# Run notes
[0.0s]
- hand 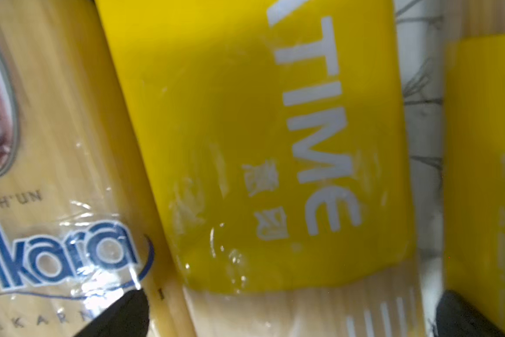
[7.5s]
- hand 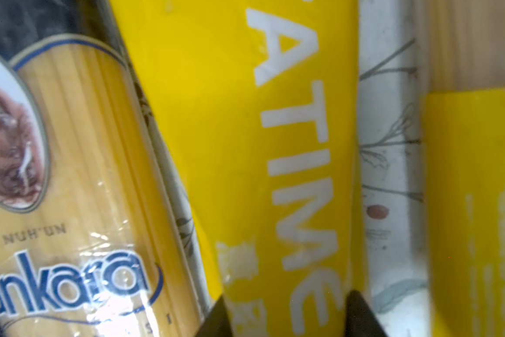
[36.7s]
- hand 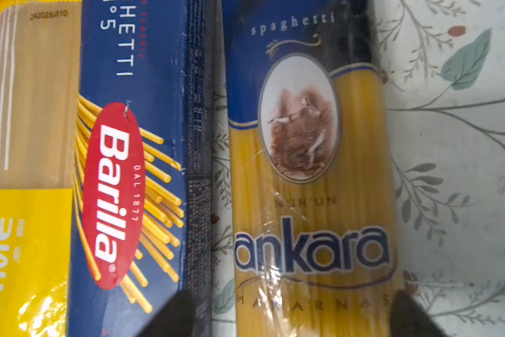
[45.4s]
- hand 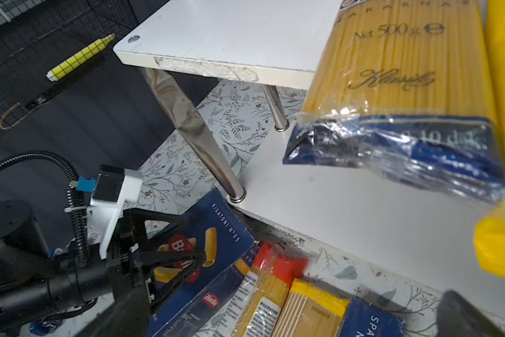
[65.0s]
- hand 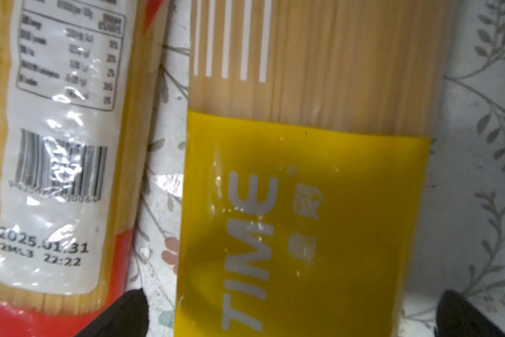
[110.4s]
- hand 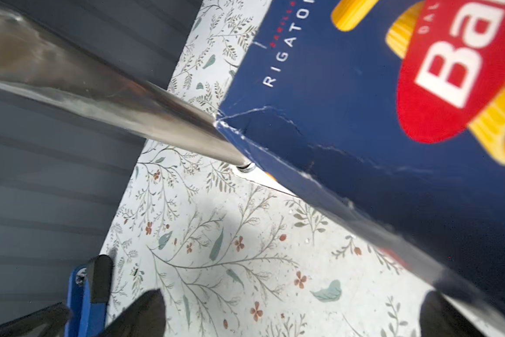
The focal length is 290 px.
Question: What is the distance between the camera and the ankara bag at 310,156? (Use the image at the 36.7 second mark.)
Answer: 140mm

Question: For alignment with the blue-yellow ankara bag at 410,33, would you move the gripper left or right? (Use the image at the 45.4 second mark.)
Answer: right

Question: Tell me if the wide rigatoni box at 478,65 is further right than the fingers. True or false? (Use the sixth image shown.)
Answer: true

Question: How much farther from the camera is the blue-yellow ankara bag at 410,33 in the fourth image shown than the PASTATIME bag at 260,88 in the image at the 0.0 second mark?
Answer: 72mm

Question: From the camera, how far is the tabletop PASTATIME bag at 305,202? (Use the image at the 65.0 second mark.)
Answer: 85mm

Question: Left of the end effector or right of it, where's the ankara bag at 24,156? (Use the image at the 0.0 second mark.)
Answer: left

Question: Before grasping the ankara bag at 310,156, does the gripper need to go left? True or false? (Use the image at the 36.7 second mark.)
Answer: false

